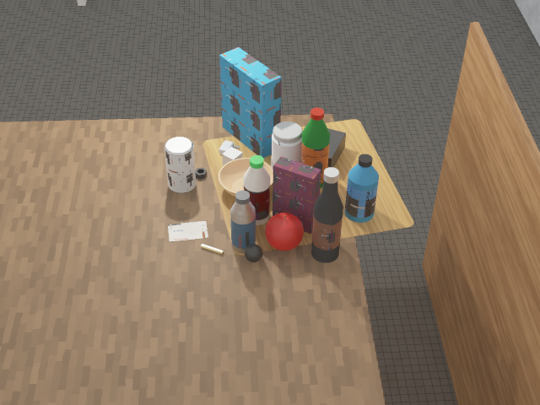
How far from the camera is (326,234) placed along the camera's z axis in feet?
5.492

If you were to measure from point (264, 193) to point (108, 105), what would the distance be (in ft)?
5.229

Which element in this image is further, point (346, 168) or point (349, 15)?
point (349, 15)

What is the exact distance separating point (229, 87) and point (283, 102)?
4.125 ft

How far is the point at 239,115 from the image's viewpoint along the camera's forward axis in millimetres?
1983

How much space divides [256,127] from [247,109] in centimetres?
5.0

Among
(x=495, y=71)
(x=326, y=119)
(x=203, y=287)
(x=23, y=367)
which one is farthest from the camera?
(x=326, y=119)

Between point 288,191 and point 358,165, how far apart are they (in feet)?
0.528

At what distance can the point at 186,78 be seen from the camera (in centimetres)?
332.2

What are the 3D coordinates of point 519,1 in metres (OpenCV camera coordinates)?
(1.160, -0.936, 3.754)

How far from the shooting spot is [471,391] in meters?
2.061

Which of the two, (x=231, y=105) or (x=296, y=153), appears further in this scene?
(x=231, y=105)

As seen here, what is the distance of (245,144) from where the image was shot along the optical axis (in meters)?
2.020

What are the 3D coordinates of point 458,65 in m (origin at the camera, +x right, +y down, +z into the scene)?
(0.797, -0.580, 3.412)

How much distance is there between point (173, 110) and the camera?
124.52 inches

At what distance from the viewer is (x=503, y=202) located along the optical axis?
1.772m

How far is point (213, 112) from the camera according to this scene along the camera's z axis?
3.153 meters
